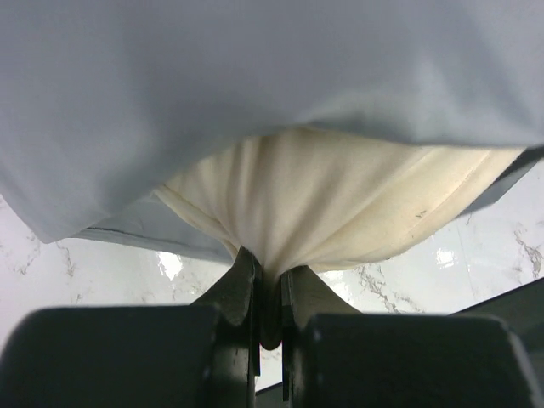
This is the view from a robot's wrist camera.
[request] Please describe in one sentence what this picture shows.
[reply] A dark gripper pinches a gathered piece of cream fabric that emerges from beneath smooth grey material, above a white surface with marble-like veining.
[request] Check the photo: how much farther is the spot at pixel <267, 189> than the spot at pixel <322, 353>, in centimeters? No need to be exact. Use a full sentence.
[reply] From the camera, the spot at pixel <267, 189> is more distant than the spot at pixel <322, 353> by 8 centimetres.
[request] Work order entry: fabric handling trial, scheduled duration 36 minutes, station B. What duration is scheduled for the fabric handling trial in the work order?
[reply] 36 minutes
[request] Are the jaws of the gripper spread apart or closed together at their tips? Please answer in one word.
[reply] Closed
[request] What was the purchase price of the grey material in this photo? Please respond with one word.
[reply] Unknown
